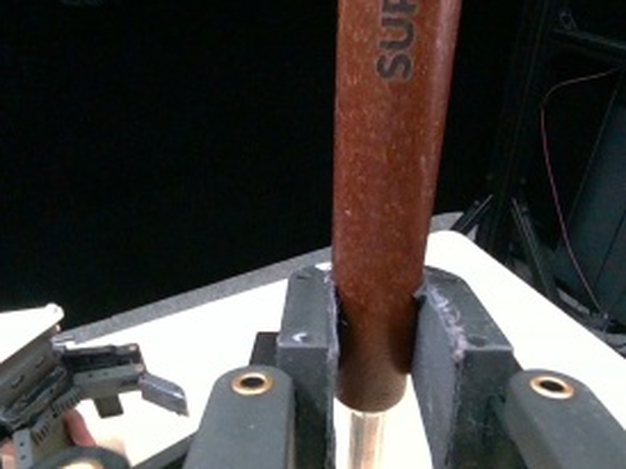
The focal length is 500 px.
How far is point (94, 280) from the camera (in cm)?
90.4
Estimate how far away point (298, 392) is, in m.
0.07
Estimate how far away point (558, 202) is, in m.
1.30
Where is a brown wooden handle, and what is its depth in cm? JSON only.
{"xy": [396, 26], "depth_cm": 6.9}
